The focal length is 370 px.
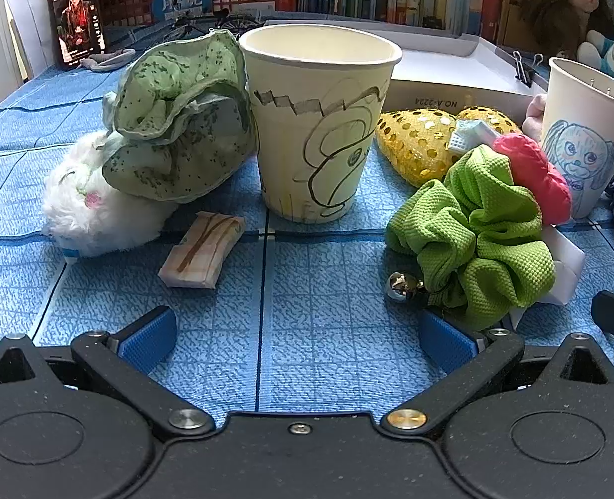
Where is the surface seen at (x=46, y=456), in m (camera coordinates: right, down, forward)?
(-0.042, 0.035, 0.043)

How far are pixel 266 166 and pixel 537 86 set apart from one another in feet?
1.09

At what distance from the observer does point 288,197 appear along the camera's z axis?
0.19 meters

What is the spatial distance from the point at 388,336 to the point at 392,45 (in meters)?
0.14

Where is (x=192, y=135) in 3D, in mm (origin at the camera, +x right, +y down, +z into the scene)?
(-56, -55, 170)

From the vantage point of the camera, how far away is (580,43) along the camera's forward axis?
418mm

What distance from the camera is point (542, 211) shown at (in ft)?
0.46

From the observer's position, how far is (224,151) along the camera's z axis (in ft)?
0.58

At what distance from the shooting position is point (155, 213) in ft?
0.56

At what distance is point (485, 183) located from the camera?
13.0 centimetres

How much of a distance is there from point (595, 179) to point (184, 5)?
1.962ft

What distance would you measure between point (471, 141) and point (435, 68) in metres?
0.27

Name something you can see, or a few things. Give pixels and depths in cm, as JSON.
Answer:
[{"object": "green scrunchie", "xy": [472, 231], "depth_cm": 14.5}, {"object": "tabletop", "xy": [302, 315], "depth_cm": 15.9}, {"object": "phone", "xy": [76, 22], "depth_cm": 41.2}]

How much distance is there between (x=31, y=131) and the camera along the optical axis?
0.28 m

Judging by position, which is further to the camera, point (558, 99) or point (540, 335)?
point (558, 99)

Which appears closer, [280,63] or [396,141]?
[280,63]

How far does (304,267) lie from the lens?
6.96 inches

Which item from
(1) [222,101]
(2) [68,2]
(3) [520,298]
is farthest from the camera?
(2) [68,2]
